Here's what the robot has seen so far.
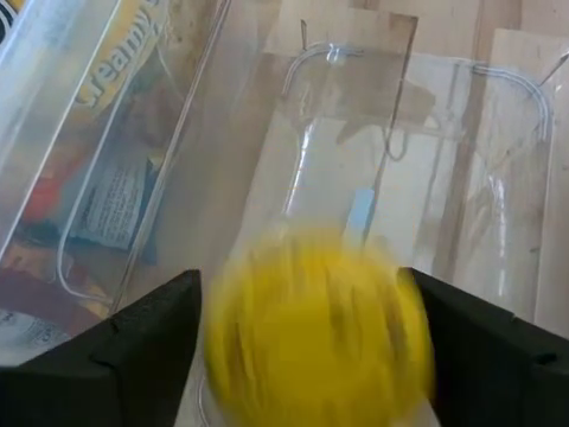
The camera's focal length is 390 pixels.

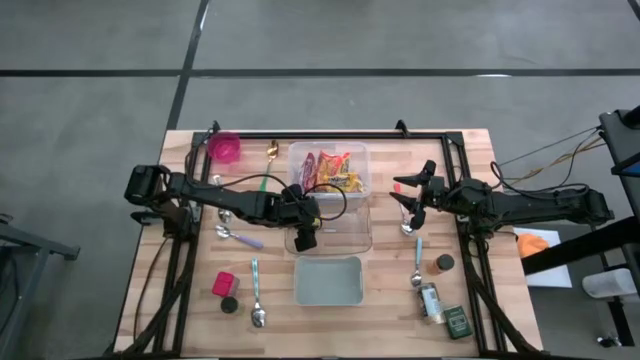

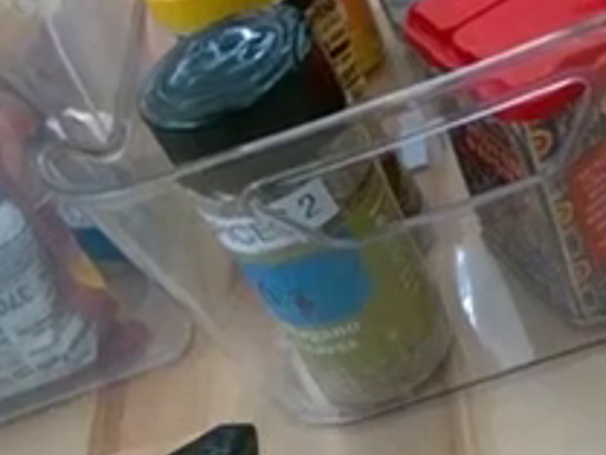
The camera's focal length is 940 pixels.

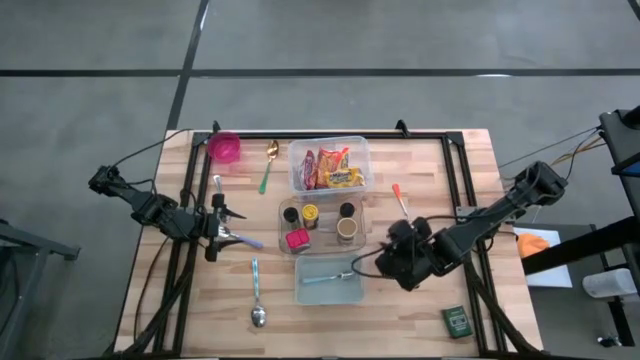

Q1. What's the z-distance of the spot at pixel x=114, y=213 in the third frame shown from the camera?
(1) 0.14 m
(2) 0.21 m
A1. 2

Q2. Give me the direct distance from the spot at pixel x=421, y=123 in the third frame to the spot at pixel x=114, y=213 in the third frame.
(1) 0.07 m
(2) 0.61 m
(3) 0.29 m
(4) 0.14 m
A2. 1

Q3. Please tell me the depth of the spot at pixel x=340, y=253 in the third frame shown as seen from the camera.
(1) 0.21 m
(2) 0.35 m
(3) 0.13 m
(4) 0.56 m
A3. 1

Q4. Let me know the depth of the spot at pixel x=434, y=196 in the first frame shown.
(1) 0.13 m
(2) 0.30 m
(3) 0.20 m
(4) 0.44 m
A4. 3

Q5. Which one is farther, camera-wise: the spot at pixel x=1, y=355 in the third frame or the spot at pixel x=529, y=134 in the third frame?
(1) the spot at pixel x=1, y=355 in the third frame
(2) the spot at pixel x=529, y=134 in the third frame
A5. 1

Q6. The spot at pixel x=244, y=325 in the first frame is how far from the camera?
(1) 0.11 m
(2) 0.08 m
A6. 2

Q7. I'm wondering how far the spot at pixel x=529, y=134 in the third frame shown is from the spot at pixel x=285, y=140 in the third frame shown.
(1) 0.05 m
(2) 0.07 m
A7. 1

